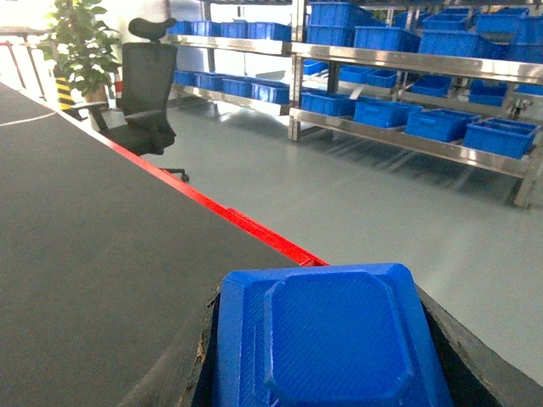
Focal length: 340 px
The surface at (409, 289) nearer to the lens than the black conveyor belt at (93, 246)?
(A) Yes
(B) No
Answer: A
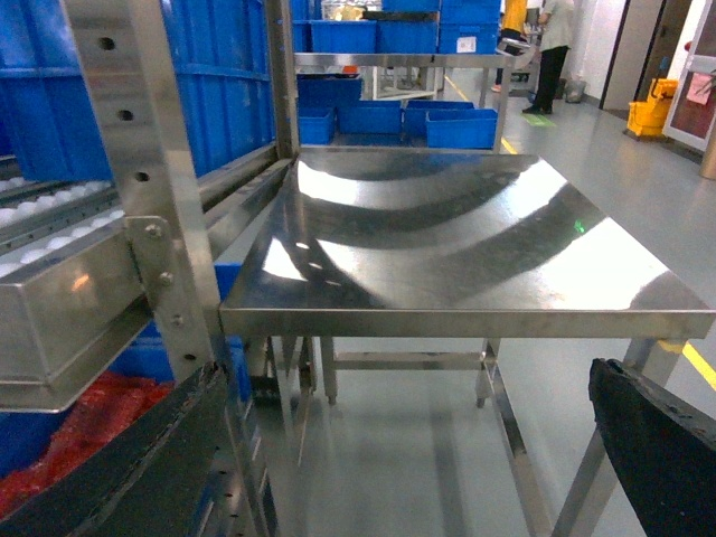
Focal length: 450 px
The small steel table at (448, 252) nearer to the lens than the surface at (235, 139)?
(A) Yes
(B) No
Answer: A
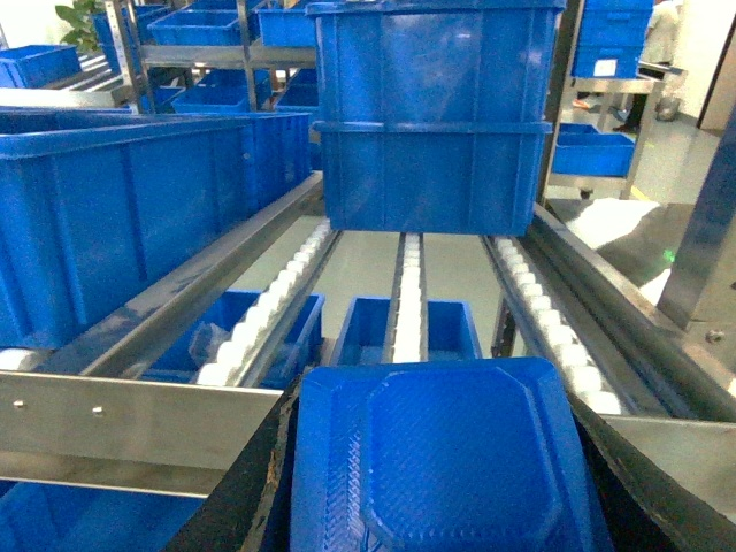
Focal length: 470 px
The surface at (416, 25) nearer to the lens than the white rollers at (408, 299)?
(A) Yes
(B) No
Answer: B
